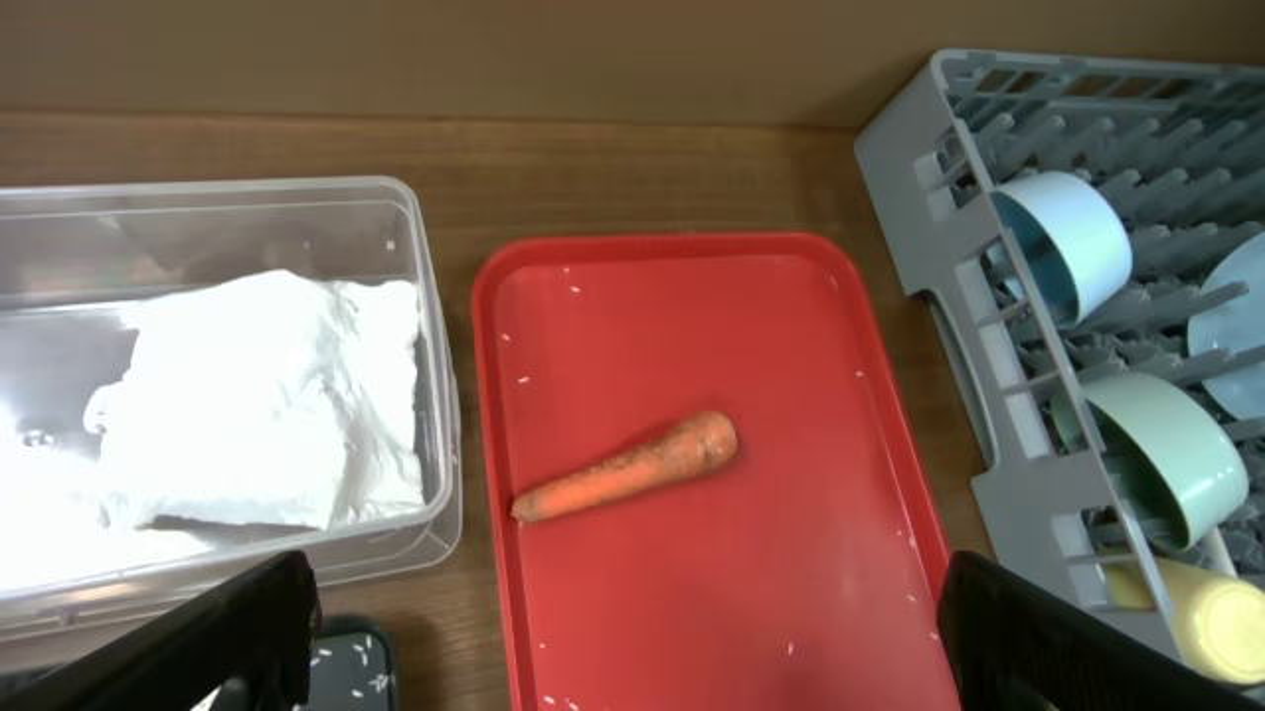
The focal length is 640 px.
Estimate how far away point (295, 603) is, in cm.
8.9
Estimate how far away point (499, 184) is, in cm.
47.8
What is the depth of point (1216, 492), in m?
0.364
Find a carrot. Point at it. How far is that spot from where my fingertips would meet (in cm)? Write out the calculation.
Where the fingertips would meet: pixel (627, 584), depth ≈ 9.5 cm
Carrot: pixel (696, 447), depth ≈ 39.7 cm
Forward = object depth - fingertip depth = 39.7 - 9.5 = 30.2 cm
Right of the fingertips ≈ 4.0 cm
Down from the fingertips ≈ 2.2 cm
Total distance = sqrt(forward^2 + right^2 + down^2) = sqrt(30.2^2 + 4.0^2 + 2.2^2) = 30.5 cm
